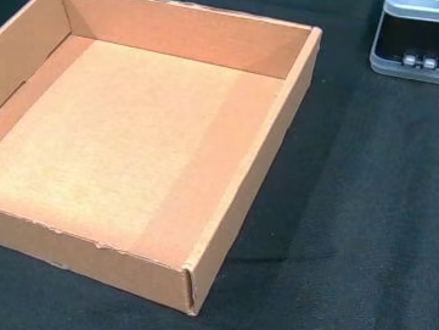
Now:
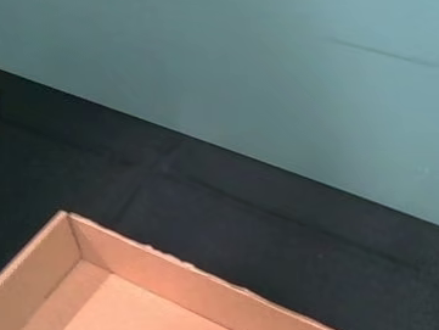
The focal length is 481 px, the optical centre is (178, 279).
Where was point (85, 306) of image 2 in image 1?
[78, 59]
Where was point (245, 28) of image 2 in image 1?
out of view
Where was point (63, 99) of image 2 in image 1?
out of view
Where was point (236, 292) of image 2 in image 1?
[188, 9]
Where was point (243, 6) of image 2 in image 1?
out of view
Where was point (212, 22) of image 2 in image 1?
out of view
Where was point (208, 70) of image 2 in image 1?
out of view
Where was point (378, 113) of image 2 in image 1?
out of view
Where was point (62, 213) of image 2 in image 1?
out of view
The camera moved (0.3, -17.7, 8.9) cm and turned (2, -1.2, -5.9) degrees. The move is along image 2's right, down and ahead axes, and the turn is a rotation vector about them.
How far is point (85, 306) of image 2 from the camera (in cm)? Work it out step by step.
Same point in image 1: (78, 59)
Lens distortion: small
With the camera's turn undone = (78, 59) rotated by (-2, 1.2, 5.9) degrees = (112, 71)
Shift in y = 71 − 306 = -235 px
Pixels from centre = 71 − 279 = -208 px
Depth = (focal length × move down − pixels from centre × move ahead) / shift = (481 × (-17.7) − (-208) × 8.9) / (-235) = (-8513.7 − (-1851.2)) / (-235) = -6662.5 / (-235) = 28.4 cm
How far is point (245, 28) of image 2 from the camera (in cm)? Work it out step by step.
Same point in image 1: out of view, so can't triangulate
Depth ≈ 57.5 cm
